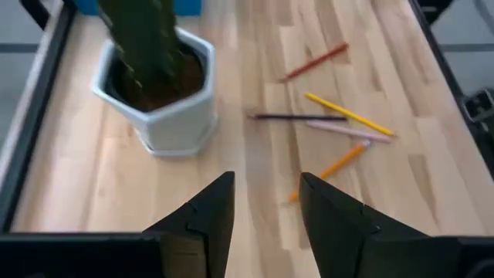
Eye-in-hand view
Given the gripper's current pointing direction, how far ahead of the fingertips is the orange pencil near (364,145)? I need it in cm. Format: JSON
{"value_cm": 29.7}

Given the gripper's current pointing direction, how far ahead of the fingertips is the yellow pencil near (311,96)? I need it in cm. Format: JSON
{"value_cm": 35.6}

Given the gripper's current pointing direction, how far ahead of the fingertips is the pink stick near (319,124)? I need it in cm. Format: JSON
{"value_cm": 31.9}

